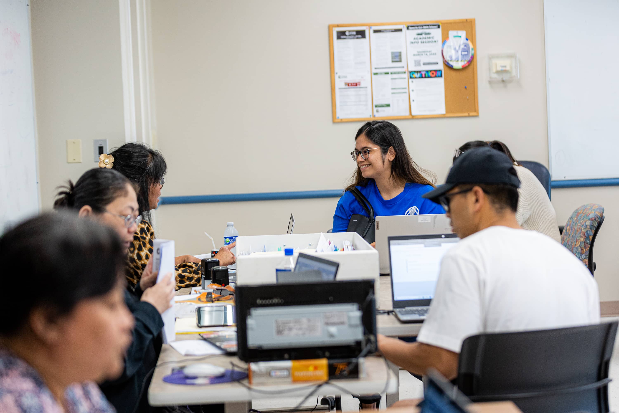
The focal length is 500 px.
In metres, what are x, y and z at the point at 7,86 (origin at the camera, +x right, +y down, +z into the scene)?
(-1.47, -0.58, 2.42)

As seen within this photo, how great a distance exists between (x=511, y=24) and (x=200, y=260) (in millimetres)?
2890

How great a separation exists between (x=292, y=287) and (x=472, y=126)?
3011 mm

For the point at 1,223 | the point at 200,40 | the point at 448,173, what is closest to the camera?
the point at 448,173

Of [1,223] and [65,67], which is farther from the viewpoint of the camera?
[65,67]

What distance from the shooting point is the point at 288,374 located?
119 centimetres

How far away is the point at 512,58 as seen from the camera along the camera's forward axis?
3738 mm

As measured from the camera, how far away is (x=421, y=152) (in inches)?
150

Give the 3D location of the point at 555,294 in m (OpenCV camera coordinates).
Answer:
(0.57, 0.20, 1.15)

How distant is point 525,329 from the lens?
1.15m

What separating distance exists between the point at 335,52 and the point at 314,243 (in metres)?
2.08

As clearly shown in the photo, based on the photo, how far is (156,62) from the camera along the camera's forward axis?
12.2 ft

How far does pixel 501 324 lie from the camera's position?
115 centimetres

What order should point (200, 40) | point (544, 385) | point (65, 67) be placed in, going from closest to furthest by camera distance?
point (544, 385) → point (65, 67) → point (200, 40)

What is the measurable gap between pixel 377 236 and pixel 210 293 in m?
0.76

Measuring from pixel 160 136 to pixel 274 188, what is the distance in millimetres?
943

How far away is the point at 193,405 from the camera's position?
1950mm

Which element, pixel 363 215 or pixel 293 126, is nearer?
pixel 363 215

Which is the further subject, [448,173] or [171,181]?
[171,181]

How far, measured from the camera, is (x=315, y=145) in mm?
3791

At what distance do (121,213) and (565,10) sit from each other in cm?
362

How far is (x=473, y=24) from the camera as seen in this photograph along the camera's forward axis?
374 cm

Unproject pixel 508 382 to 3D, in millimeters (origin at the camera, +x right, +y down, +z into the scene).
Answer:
(442, 390, 1106)
